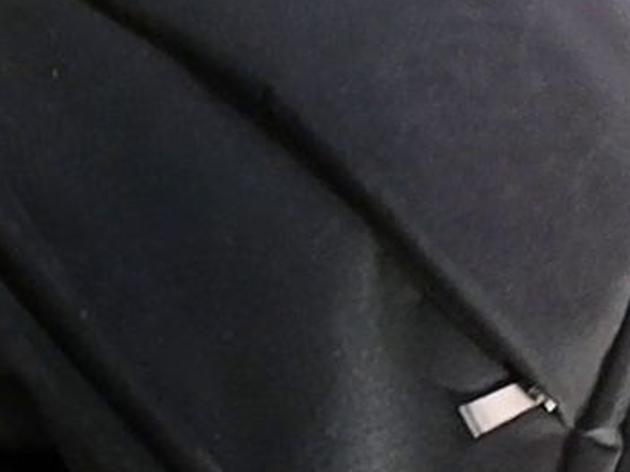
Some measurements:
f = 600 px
camera depth of point (392, 83)	18 cm
Euclidean distance point (359, 216) to point (316, 365)	5 cm
point (38, 307) or point (316, 365) nearer camera	point (38, 307)
measured depth of point (200, 340)	13 cm
point (359, 216) observed depth	16 cm
